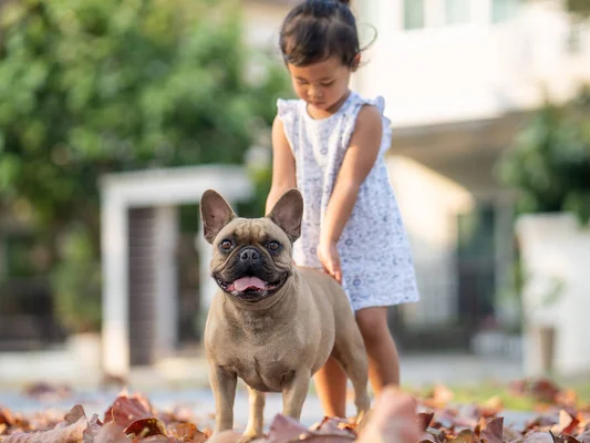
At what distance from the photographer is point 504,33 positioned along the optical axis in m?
15.5

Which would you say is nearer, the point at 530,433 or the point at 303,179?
the point at 530,433

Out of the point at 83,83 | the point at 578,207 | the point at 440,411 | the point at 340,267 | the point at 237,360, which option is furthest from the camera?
the point at 83,83

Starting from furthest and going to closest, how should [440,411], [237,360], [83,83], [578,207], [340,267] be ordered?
[83,83] → [578,207] → [440,411] → [340,267] → [237,360]

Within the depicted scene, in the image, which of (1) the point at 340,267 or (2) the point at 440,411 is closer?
(1) the point at 340,267

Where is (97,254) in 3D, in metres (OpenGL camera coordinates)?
(-3.53, -0.59, -19.60)

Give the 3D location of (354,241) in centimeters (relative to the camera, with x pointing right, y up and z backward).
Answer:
(23, -8, -427)

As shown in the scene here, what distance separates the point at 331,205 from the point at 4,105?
14.2 meters

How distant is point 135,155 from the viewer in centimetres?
1736

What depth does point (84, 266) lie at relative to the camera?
1674 centimetres

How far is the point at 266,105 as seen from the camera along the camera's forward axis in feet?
59.5

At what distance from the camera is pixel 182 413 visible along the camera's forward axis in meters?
5.09

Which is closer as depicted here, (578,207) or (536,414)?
(536,414)

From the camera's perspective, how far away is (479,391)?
8787 millimetres

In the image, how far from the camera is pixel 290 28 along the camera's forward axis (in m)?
3.95

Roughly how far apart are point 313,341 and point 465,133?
13.3 meters

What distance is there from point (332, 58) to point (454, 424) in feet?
4.65

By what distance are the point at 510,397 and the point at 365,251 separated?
3.54 metres

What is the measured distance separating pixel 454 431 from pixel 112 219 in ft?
41.1

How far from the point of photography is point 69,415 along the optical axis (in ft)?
11.1

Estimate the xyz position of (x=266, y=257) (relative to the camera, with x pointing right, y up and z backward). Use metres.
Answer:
(-0.08, -0.10, -3.17)

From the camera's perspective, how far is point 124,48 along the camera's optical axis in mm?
17551

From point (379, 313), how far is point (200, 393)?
4.43m
